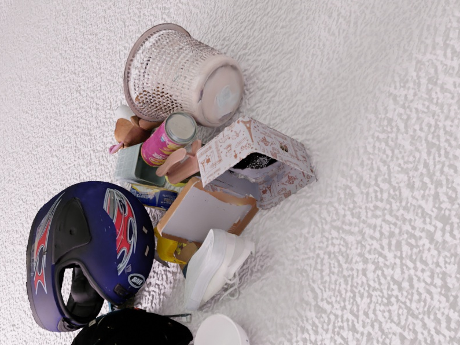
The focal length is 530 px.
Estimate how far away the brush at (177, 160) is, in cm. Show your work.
Edge pixels: (156, 170), (201, 146)
True span across the line of sight: about 10.4 cm
Span in pixels = sqrt((201 - 156)^2 + (170 - 146)^2) = 51 px
Depth = focal length * true span / span in pixels = 530 * 10.4 / 51 = 108.1 cm
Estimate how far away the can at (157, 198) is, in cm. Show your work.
Edge pixels: (129, 191), (175, 200)
True span across the line of sight: about 10.8 cm
Span in pixels = sqrt((175 - 129)^2 + (200 - 191)^2) = 47 px
Depth = focal length * true span / span in pixels = 530 * 10.8 / 47 = 121.8 cm
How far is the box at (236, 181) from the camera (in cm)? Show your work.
Edge pixels: (157, 232), (299, 141)
True span across the line of sight: about 30.5 cm
Span in pixels = sqrt((299 - 157)^2 + (232 - 141)^2) = 169 px
Depth = focal length * true span / span in pixels = 530 * 30.5 / 169 = 95.7 cm
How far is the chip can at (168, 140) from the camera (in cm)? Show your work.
Edge pixels: (142, 159), (193, 118)
True span across the line of sight: about 14.1 cm
Span in pixels = sqrt((193 - 142)^2 + (159 - 118)^2) = 65 px
Depth = focal length * true span / span in pixels = 530 * 14.1 / 65 = 115.0 cm
